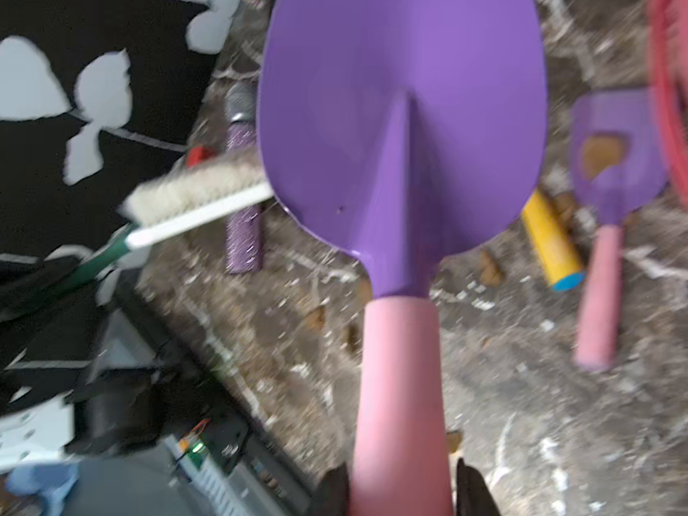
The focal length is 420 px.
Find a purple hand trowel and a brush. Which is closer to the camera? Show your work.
Purple hand trowel: pixel (402, 108), depth ~ 10.5 cm
Brush: pixel (188, 199), depth ~ 24.5 cm
Depths: 10.5 < 24.5
Closer: purple hand trowel
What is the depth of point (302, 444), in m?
0.47
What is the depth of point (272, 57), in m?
0.10
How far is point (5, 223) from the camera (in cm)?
58.6
